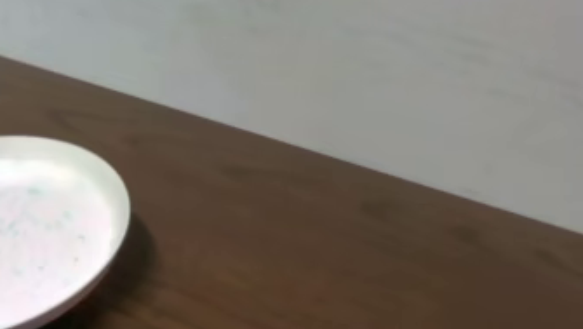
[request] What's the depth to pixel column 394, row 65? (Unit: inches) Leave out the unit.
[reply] 22.7
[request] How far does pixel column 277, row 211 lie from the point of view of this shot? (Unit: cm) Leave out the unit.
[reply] 49.5
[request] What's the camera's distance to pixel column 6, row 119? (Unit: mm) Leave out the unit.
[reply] 514
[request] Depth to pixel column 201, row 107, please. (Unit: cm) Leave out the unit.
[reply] 63.1
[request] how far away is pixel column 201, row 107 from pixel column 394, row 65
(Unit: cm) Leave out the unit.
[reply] 21.1
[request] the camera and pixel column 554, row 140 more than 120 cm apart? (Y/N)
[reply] N.
